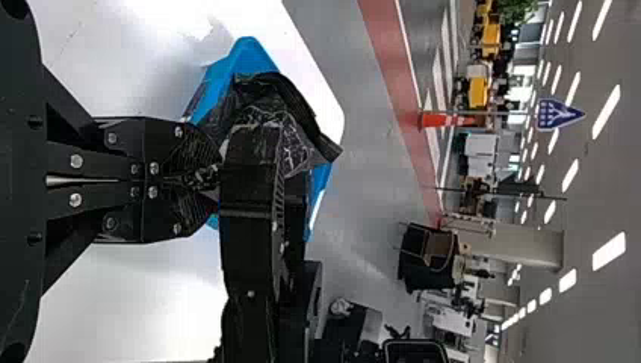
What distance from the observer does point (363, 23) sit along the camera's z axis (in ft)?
9.070

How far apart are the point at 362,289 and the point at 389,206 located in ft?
3.583

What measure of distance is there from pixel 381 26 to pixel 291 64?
2.893 meters

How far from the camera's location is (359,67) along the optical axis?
278.0 centimetres

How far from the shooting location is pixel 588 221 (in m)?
4.632

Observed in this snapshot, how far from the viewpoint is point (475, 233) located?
6218 millimetres

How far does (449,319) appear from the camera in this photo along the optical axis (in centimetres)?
456.8

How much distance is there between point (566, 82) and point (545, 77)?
2.536 ft

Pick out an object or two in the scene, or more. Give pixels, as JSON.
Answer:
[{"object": "black packet", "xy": [283, 114]}]

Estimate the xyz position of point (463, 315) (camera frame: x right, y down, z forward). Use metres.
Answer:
(1.973, 1.873, 4.502)

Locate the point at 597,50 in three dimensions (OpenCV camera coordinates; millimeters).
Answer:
(4487, -2103, 5251)

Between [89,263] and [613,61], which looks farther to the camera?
[613,61]

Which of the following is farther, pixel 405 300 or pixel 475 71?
pixel 475 71

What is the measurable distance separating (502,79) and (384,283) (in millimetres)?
6087

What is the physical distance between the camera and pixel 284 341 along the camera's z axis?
0.652 ft

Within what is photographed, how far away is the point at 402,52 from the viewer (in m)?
3.822

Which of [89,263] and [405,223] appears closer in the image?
[89,263]

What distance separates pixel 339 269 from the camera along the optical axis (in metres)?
2.833
